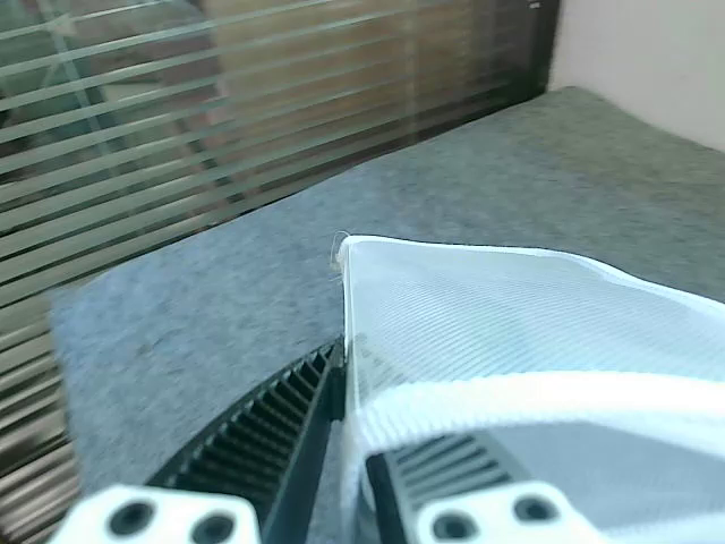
Give the depth of point (x=677, y=266) relative to the camera. I need it in cm. Roughly is fine. Spell it out.
forty-two centimetres
What's the z-distance of point (x=486, y=519) from the camera? I need it in cm. Roughly is fine. Spell it out.
seven centimetres
Point (x=655, y=39) — depth? I need it in cm. Roughly is fine. Spell it out.
fifty-six centimetres
Distance between point (x=99, y=20) and point (x=677, y=266) please
I need it in cm. Roughly is fine. Spell it out.
fifty-seven centimetres
